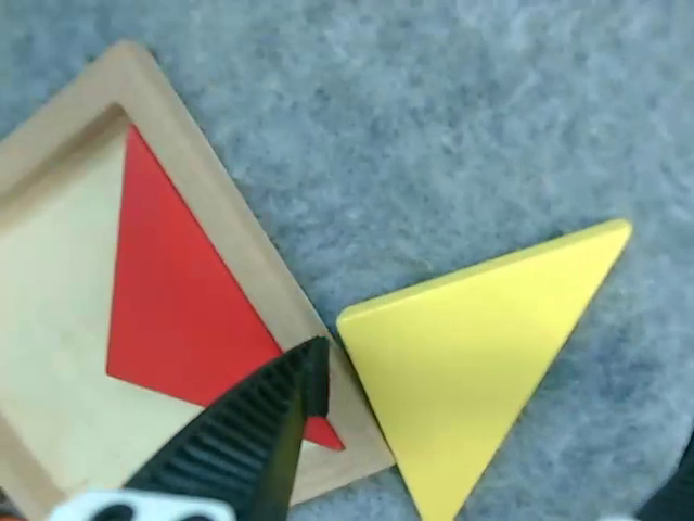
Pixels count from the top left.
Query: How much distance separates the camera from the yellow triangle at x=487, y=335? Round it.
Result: 11 centimetres
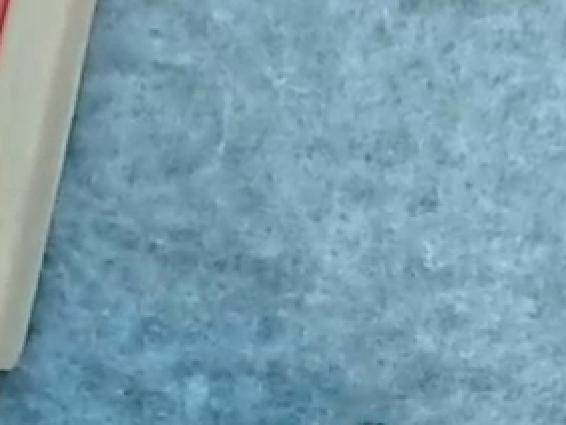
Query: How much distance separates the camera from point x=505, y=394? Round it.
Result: 14 centimetres
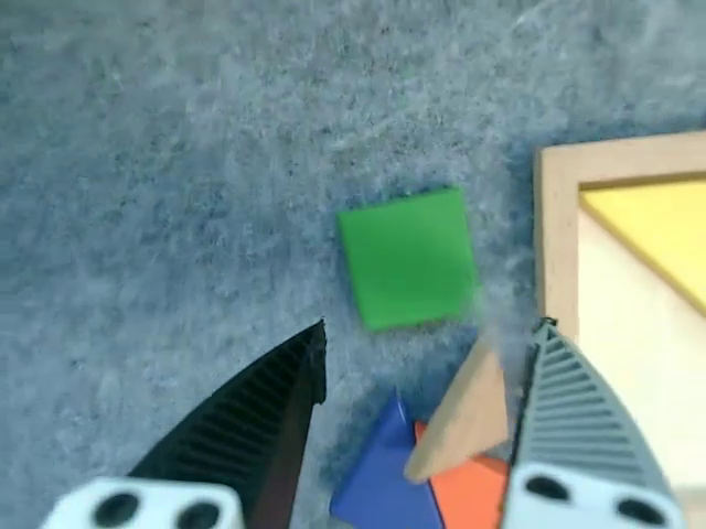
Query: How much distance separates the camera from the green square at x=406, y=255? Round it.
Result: 14 centimetres
